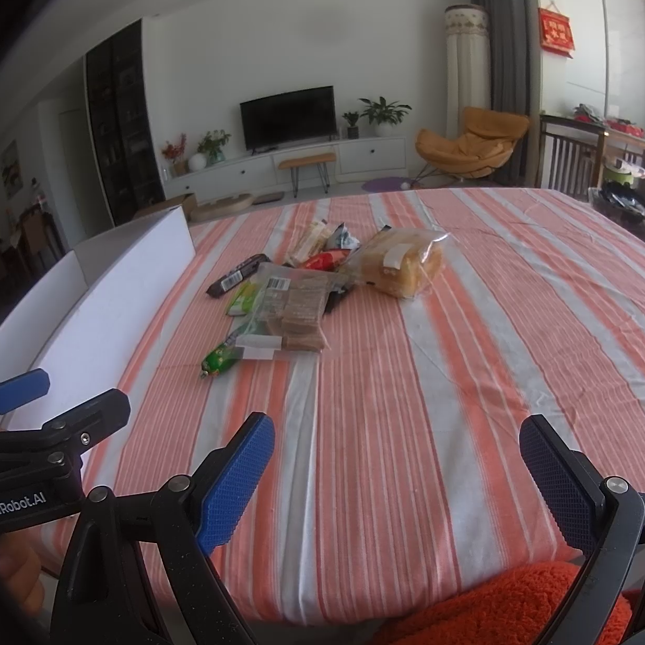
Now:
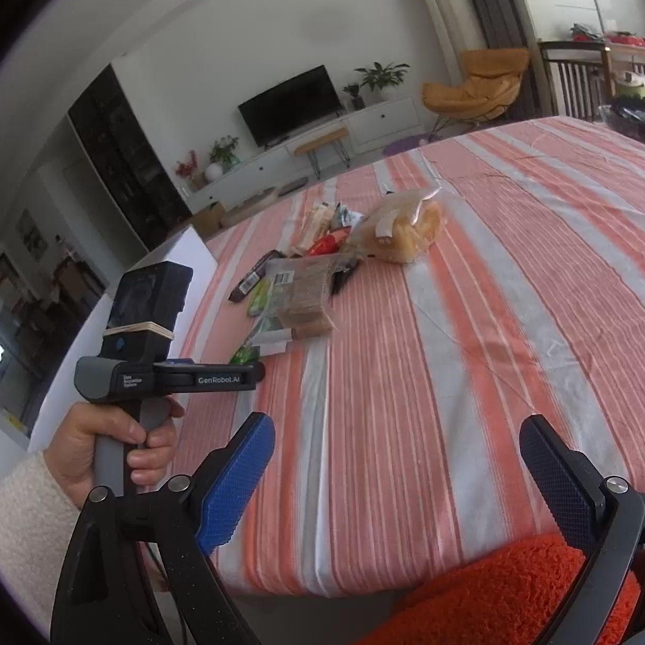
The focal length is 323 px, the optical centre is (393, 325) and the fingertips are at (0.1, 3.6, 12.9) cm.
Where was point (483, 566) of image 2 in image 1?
[492, 590]
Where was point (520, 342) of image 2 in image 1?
[512, 390]
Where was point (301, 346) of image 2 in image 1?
[287, 358]
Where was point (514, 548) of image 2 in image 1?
[516, 573]
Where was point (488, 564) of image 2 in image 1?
[496, 588]
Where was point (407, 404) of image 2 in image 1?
[403, 433]
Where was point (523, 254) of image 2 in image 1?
[514, 311]
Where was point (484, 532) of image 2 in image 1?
[481, 562]
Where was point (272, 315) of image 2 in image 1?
[261, 319]
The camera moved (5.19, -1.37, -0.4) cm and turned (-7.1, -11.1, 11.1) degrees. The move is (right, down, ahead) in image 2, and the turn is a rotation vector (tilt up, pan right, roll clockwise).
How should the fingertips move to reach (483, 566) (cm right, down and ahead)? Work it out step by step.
In image 1: (492, 590)
Lens distortion: too large to triangulate
Depth ≈ 12.1 cm
Right of the camera ≈ 4.4 cm
Down from the camera ≈ 11.8 cm
From the fingertips = (right, down, depth) − fingertips = (4.4, 11.8, 12.1) − (0.1, 3.6, 12.9) = (4.3, 8.2, -0.8) cm
Between the fingers? no
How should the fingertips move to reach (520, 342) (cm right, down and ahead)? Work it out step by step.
In image 1: (512, 390)
Lens distortion: small
With the camera's turn undone = (512, 390) rotated by (7.1, 11.1, -11.1) degrees = (595, 321)
Disparity in x = 595 − 520 = 75 px
Pixels from centre = 595 − 393 = 202 px
Depth = (focal length × move right − pixels from centre × move ahead) ÷ disparity = (323 × 5.19 − 202 × (-0.4)) ÷ 75 = (1676.37 − (-80.8)) ÷ 75 = 1757.17 ÷ 75 = 23.4 cm
Right of the camera ≈ 9.9 cm
Down from the camera ≈ 1.3 cm
From the fingertips = (right, down, depth) − fingertips = (9.9, 1.3, 23.4) − (0.1, 3.6, 12.9) = (9.8, -2.3, 10.5) cm
Between the fingers? no
